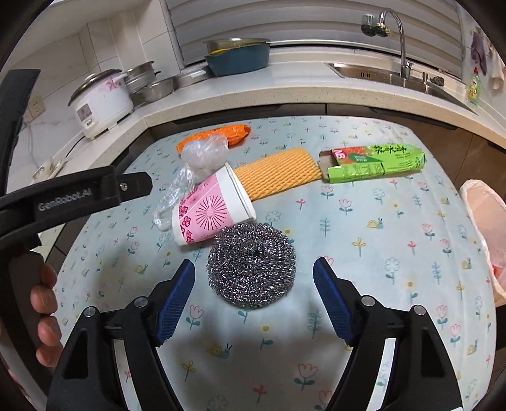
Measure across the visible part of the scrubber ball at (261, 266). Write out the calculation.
Physical span ≈ 7.1 cm
Edges: (207, 261), (295, 270)
Span in pixels = √((295 - 207)² + (270 - 261)²) = 88 px
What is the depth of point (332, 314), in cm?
8.4
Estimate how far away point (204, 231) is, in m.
0.186
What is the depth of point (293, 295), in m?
0.155
